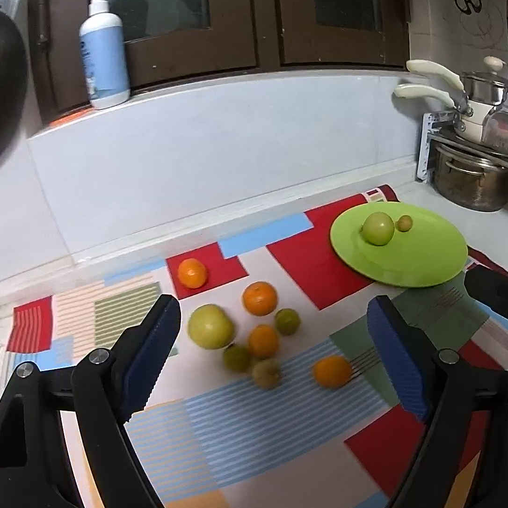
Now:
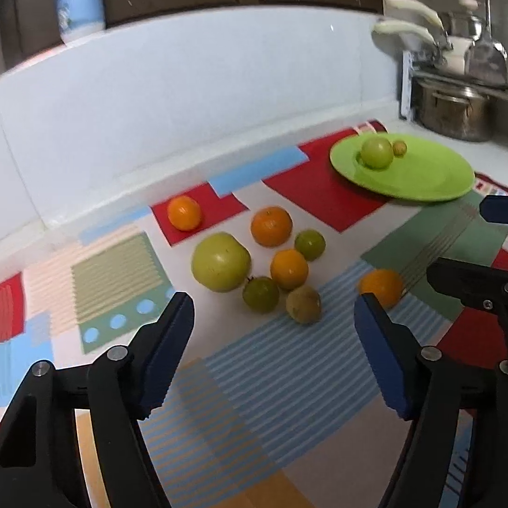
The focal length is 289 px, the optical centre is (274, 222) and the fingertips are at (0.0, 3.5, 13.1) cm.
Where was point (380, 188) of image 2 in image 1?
[367, 270]
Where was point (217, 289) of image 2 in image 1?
[204, 346]
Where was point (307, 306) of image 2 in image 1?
[266, 378]
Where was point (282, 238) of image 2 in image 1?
[266, 311]
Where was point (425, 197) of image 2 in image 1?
[409, 281]
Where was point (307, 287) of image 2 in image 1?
[273, 360]
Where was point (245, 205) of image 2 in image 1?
[246, 270]
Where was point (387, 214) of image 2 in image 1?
[367, 296]
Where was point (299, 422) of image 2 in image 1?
[243, 458]
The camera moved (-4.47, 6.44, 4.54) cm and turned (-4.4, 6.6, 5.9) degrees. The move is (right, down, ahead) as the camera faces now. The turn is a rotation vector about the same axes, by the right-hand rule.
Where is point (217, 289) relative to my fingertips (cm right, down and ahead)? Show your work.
Match in image 1: (204, 346)
Lens distortion: too large to triangulate
Estimated depth ≈ 23.4 cm
Right of the camera ≈ -4.7 cm
Down from the camera ≈ 5.6 cm
From the fingertips = (right, down, depth) − fingertips = (-4.7, 5.6, 23.4) − (0.0, 3.5, 13.1) = (-4.7, 2.1, 10.3) cm
Between the fingers? no
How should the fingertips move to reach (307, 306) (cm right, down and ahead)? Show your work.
Match in image 1: (266, 378)
Lens distortion: large, but it mostly cancels out here
Corrected for the turn = (266, 378) rotated by (4.4, -6.6, -5.9) degrees = (248, 353)
Shift in x = 248 − 307 = -59 px
Pixels from centre = 248 − 274 = -26 px
Depth = (focal length × move right − pixels from centre × move ahead) / shift = (289 × (-4.47) − (-26) × 4.54) / (-59) = (-1291.83 − (-118.04)) / (-59) = -1173.79 / (-59) = 19.9 cm
Right of the camera ≈ 2.4 cm
Down from the camera ≈ 5.9 cm
From the fingertips = (right, down, depth) − fingertips = (2.4, 5.9, 19.9) − (0.0, 3.5, 13.1) = (2.4, 2.4, 6.8) cm
Between the fingers? no
